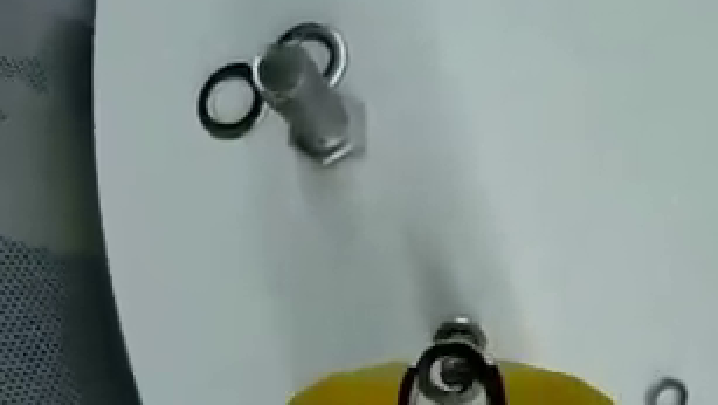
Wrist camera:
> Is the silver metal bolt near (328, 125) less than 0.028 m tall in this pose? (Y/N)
N.
